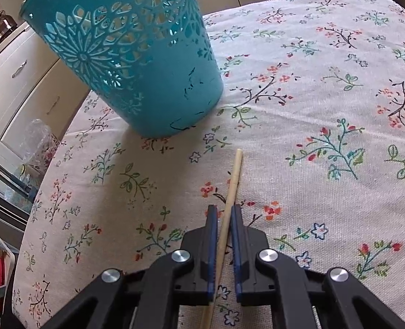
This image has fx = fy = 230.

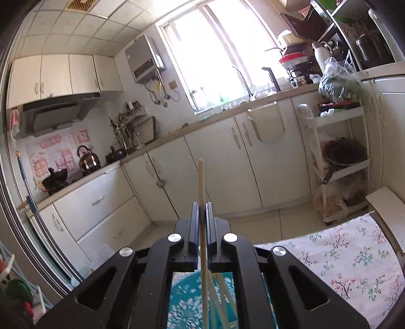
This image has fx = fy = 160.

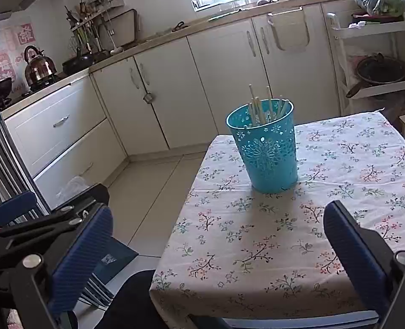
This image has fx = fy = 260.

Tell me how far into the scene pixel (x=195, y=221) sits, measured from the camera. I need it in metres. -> 0.517 meters
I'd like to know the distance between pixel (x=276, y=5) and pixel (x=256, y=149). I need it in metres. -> 1.011 meters
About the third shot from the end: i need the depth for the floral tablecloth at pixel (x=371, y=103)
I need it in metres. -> 0.126 meters
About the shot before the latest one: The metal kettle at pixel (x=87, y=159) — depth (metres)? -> 1.244 meters
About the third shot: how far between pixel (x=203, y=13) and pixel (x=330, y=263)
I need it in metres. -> 1.873 meters
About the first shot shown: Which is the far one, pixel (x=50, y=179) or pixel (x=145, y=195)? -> pixel (x=50, y=179)
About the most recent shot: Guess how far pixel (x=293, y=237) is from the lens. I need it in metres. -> 0.399 meters
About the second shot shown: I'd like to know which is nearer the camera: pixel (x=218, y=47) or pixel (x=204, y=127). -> pixel (x=204, y=127)
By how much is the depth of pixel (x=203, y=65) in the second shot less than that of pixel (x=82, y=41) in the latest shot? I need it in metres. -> 0.465 meters
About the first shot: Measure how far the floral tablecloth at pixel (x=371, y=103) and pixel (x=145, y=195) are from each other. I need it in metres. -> 0.183 meters
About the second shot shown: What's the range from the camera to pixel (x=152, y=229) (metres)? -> 1.479 meters
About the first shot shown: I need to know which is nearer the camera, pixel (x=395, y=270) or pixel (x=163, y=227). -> pixel (x=395, y=270)
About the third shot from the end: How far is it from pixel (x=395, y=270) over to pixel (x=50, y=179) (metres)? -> 0.341 meters
